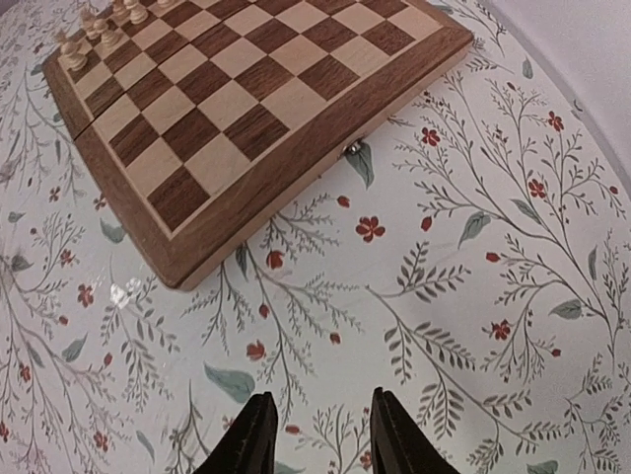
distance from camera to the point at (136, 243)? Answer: About 17.9 cm from the camera.
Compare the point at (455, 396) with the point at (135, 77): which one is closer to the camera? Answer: The point at (455, 396) is closest.
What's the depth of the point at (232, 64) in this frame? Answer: The camera is 20.9 cm from the point at (232, 64).
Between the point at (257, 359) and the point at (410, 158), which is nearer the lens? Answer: Looks like the point at (257, 359).
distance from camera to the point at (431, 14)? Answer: I'd say 22.2 cm.
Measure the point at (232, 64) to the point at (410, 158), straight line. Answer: Somewhere around 13.9 cm.
